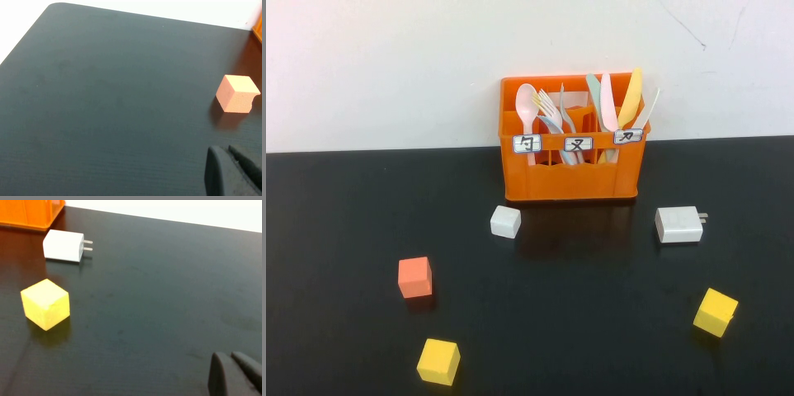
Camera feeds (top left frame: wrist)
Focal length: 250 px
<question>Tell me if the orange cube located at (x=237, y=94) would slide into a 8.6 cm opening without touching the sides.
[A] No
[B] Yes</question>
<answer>B</answer>
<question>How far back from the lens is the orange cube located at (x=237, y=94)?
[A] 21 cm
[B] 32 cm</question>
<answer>B</answer>
